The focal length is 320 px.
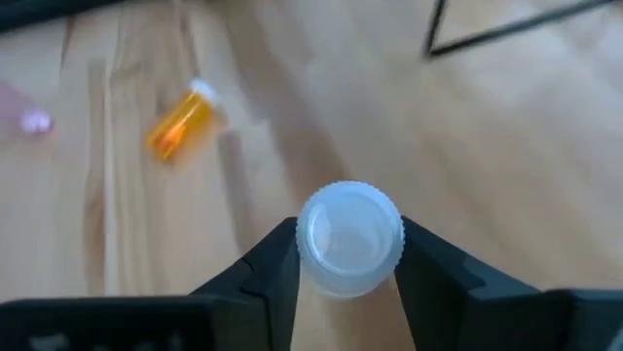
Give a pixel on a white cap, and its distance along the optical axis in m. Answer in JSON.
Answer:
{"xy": [349, 237], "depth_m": 0.091}

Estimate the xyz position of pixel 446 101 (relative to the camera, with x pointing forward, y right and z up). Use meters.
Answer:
(0.249, 0.101, 0.058)

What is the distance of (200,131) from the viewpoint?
252 mm

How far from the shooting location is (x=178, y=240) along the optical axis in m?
0.21

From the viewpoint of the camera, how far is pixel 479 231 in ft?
0.65

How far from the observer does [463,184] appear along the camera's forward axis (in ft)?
0.70

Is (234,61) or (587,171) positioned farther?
(234,61)

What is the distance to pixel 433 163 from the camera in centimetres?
22.4

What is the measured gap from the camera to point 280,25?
12.05 inches

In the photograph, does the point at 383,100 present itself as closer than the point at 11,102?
Yes

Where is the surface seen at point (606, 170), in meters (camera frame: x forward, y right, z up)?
(0.212, 0.196, 0.003)

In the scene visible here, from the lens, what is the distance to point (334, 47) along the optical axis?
11.27 inches

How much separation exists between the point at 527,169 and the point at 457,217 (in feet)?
0.21

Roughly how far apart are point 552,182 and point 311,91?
188mm

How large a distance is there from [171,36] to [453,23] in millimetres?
271

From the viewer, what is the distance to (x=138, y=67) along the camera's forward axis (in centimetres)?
29.3

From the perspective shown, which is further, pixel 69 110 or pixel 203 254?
pixel 69 110

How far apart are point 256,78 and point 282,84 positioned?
0.083 feet
